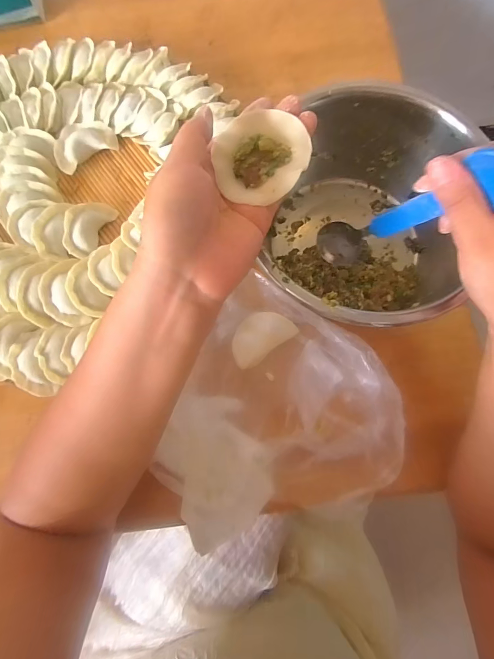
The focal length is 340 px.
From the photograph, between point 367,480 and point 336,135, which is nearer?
point 367,480

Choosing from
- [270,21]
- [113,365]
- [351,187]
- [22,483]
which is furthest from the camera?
[270,21]

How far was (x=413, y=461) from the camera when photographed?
0.341m

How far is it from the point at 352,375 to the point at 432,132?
231 mm

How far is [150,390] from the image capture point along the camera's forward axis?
209mm

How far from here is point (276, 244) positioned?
364 millimetres

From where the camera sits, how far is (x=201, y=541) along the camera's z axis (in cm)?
29.0

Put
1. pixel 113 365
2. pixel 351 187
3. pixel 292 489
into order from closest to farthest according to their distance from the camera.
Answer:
1. pixel 113 365
2. pixel 292 489
3. pixel 351 187

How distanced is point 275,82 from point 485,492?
1.578 feet

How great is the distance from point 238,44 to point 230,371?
410 mm

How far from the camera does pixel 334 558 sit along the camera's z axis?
451 mm

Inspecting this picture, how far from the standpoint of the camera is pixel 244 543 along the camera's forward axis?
352mm

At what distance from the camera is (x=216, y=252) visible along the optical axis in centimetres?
19.0

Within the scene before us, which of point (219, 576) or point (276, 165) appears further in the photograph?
point (219, 576)

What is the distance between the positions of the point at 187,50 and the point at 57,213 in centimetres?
27.5

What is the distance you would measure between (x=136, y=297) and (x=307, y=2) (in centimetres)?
49.0

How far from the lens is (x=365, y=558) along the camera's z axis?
46.5cm

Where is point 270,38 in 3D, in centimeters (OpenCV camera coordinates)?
(2.9, -36.7, 42.8)

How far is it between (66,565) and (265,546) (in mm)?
199

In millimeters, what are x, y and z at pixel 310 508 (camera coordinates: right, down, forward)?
(54, 152, 295)

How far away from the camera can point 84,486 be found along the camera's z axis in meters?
0.221

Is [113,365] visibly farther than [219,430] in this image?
No

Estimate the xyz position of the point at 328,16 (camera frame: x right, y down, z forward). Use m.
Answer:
(0.104, -0.397, 0.429)
